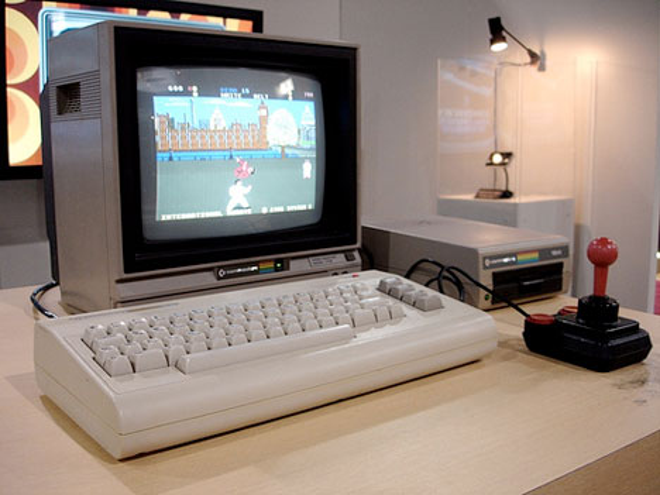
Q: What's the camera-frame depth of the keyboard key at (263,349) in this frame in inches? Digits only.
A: 34.4
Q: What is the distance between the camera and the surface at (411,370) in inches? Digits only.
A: 35.8
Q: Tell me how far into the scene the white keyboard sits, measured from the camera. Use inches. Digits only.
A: 34.2
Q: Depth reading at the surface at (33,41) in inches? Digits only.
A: 51.3
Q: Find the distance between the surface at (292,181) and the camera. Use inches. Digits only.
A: 41.5
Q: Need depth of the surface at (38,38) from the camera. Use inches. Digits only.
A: 51.5
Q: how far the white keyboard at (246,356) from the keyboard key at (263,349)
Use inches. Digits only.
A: 0.6
